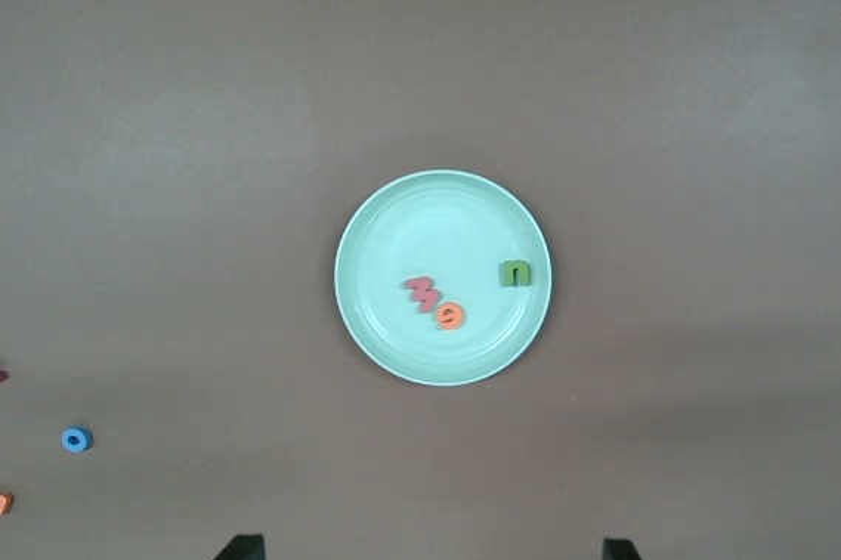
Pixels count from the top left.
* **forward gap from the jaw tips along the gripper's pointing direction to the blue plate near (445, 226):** 0.384 m.
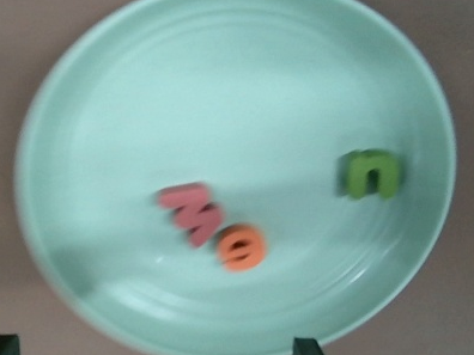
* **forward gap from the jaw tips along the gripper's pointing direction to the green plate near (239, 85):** 0.059 m.
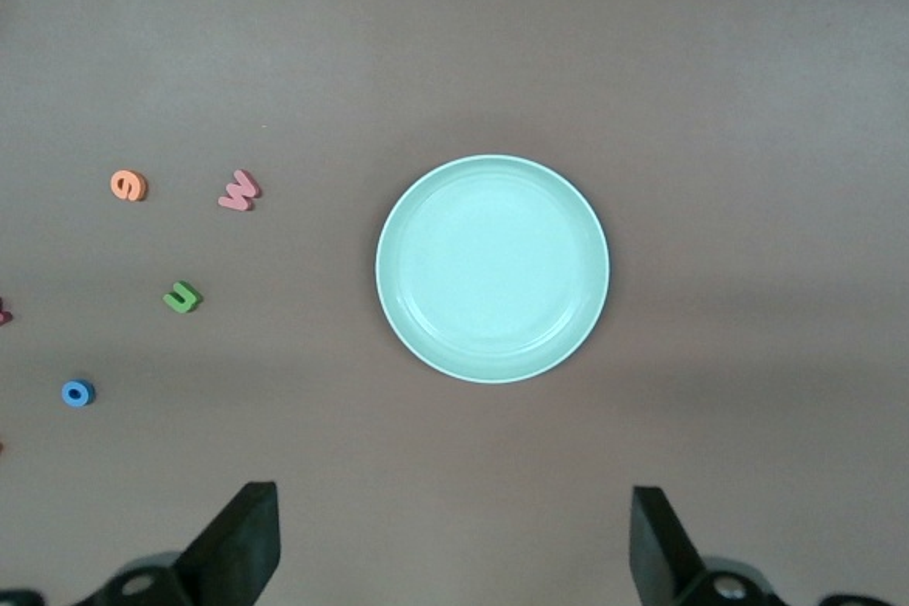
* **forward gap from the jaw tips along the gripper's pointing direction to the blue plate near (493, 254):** 0.369 m.
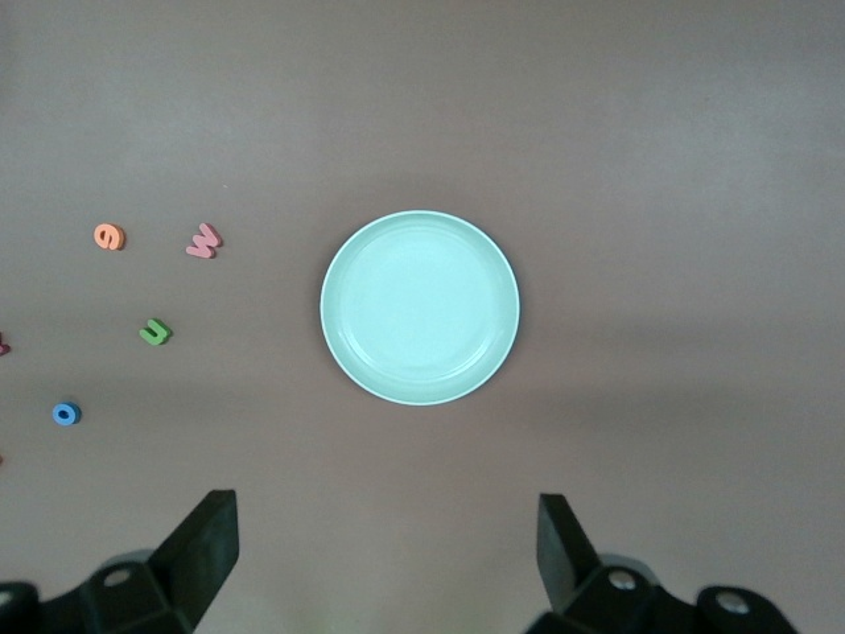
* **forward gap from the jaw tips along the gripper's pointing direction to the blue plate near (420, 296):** 0.369 m.
